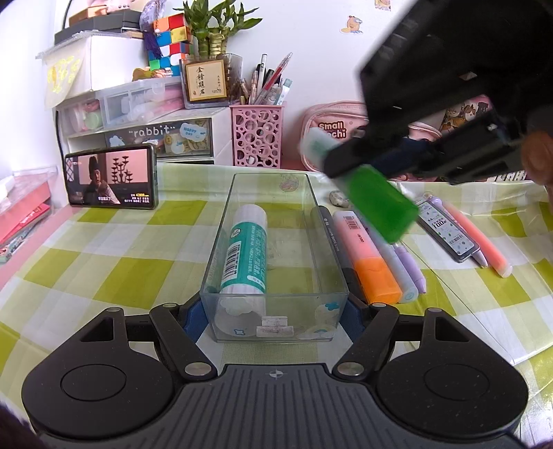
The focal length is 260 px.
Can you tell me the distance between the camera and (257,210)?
21.6cm

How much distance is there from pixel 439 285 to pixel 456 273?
0.03 metres

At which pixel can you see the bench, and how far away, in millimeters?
(114, 263), 199 millimeters

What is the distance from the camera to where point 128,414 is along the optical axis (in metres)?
0.04

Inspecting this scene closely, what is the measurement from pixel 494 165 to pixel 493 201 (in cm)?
24.7

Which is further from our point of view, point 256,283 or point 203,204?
point 203,204

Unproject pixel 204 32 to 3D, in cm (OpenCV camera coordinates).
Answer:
(-9.3, -26.1, 25.2)

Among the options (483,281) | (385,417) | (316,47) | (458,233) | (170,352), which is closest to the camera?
(385,417)

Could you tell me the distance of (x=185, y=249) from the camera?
22.1cm

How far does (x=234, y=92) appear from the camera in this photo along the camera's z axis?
33.8cm

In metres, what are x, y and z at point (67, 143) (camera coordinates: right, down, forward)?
(-0.292, -0.126, 0.257)

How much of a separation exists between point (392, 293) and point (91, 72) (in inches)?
14.14

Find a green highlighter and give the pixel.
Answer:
[377, 202]

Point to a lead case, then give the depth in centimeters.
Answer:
(446, 231), 23.4 centimeters

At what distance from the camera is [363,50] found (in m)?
0.32

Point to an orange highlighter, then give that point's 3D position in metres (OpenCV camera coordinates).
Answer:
(372, 263), at (0.075, 0.023, 0.191)

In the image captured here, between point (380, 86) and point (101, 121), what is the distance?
0.31m

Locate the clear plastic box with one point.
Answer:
[273, 242]

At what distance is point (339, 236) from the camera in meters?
0.22

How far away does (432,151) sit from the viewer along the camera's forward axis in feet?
0.40

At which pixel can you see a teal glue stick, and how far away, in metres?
(244, 249), 0.170 metres

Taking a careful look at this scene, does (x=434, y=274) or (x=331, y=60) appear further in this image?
(x=331, y=60)

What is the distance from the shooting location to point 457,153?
0.365ft
